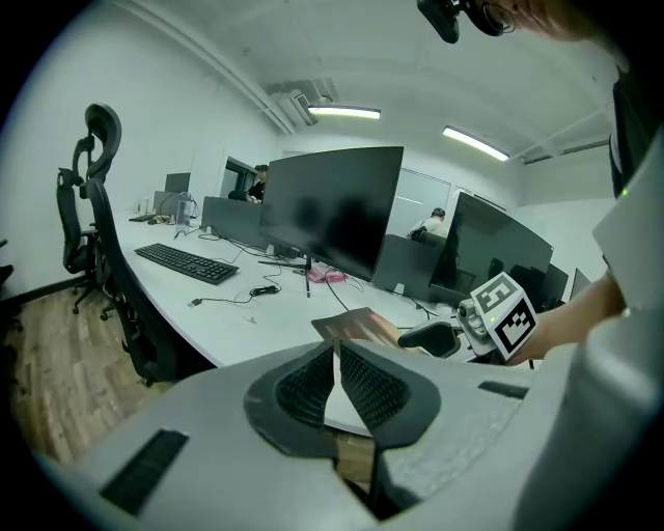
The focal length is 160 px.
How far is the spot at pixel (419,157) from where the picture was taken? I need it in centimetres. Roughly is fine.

The camera sees the spot at pixel (419,157) at a depth of 243 cm.

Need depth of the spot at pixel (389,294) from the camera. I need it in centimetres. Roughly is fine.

The camera is separated from the spot at pixel (389,294) by 66 cm.

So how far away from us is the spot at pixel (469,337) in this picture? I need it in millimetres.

The spot at pixel (469,337) lies at roughly 159 mm from the camera.

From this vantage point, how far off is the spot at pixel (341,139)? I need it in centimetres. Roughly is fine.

From the viewpoint of this photo, the spot at pixel (341,139) is 268 cm away.

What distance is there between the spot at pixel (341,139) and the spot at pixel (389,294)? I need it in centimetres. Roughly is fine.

From the spot at pixel (341,139) to the spot at pixel (389,294) it is 332 cm.

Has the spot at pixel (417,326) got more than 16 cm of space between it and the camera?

Yep

